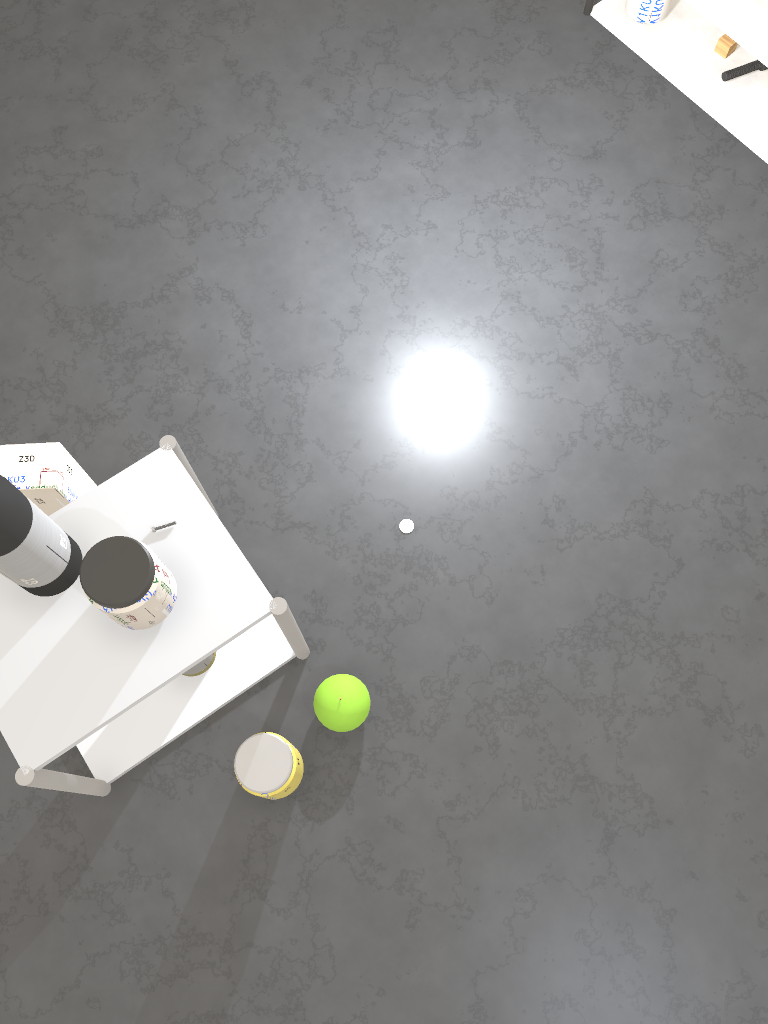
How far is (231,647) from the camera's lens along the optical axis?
49.79 inches

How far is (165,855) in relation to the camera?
3.899 ft

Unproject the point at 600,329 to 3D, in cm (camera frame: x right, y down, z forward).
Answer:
(34.0, -28.7, 143.7)

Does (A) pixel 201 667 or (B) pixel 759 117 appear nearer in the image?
(A) pixel 201 667

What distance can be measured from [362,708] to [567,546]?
14.97 inches

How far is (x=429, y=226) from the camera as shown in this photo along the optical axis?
1507 millimetres

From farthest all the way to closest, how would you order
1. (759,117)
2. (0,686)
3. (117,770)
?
(759,117) → (117,770) → (0,686)

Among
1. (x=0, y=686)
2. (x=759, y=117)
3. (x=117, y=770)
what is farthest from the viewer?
(x=759, y=117)

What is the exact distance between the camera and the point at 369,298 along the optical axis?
1.463 m

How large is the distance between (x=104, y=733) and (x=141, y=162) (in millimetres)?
954

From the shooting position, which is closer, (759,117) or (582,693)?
(582,693)

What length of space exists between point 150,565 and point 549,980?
71.6cm

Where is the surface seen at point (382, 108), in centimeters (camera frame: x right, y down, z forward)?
(-0.3, -70.1, 159.0)

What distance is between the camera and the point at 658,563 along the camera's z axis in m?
1.309

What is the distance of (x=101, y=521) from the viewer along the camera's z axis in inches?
41.55

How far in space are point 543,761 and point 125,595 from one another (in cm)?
61.3

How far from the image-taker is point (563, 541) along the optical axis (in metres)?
1.322

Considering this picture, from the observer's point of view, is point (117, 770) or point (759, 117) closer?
point (117, 770)

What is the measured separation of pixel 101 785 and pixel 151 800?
0.071 metres

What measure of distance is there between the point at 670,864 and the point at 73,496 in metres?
0.928

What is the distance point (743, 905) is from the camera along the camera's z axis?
45.56 inches

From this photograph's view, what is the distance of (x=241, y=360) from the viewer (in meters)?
1.430

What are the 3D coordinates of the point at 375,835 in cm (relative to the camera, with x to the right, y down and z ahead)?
(-1.1, 42.1, 119.2)
